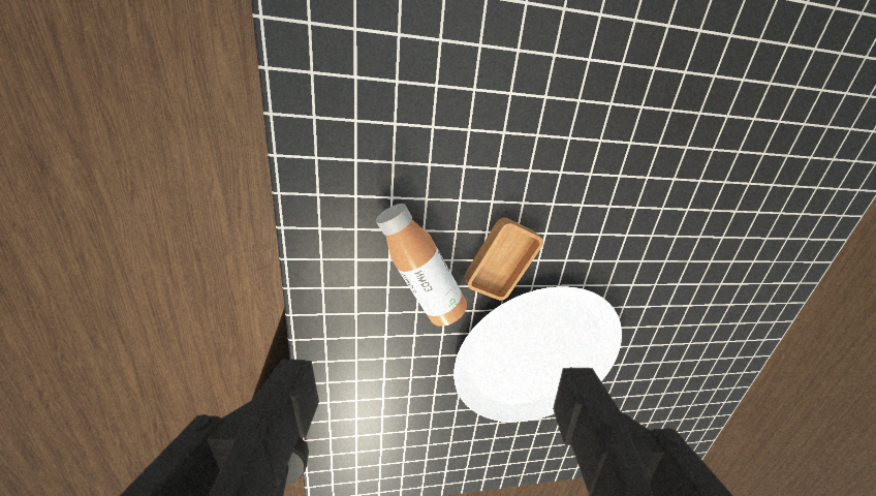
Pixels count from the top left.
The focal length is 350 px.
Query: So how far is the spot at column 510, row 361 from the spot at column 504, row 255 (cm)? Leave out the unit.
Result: 15.4
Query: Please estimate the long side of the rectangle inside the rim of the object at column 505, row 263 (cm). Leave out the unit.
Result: 7.4
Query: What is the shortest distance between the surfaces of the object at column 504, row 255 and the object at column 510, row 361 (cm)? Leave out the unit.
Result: 0.5
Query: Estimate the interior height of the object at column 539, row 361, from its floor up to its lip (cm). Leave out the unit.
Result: 1.2
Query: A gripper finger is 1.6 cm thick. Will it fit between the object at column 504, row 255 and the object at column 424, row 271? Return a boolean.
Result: false
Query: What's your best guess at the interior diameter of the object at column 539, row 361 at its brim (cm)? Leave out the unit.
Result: 21.6
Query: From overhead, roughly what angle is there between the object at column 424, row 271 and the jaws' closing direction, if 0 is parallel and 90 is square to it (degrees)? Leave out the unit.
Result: 63
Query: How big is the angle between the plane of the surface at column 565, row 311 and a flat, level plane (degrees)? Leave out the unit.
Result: 0
